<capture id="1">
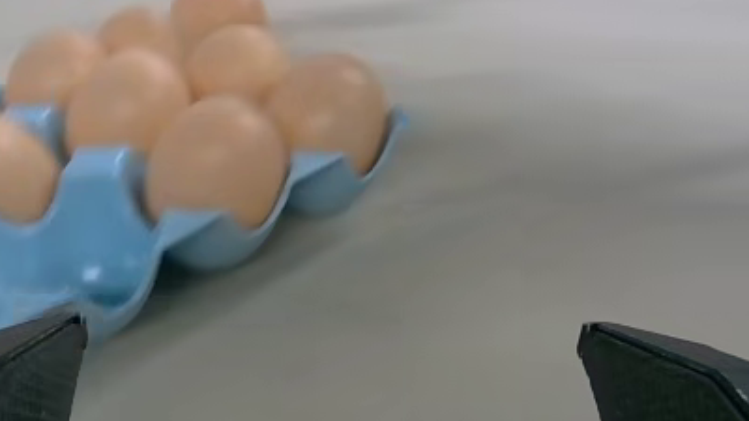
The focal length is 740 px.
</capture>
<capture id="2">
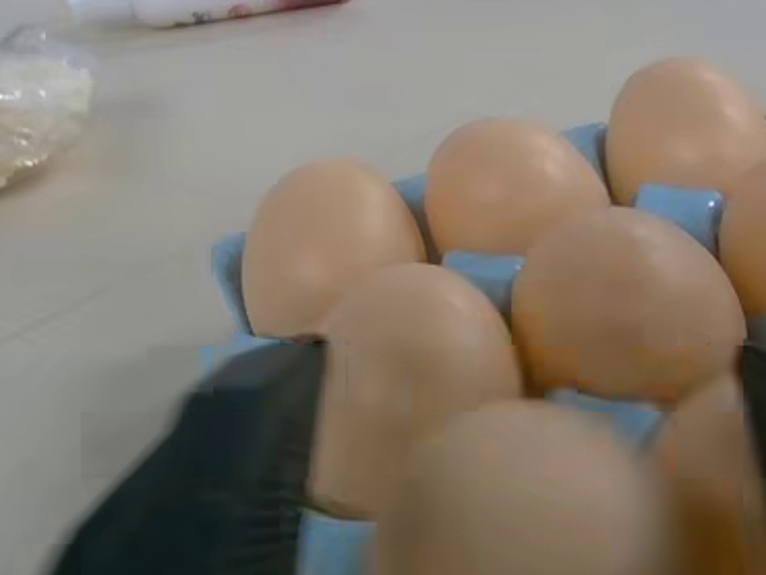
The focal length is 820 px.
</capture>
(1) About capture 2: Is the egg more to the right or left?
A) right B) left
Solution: A)
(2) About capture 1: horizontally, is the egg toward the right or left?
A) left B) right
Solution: A)
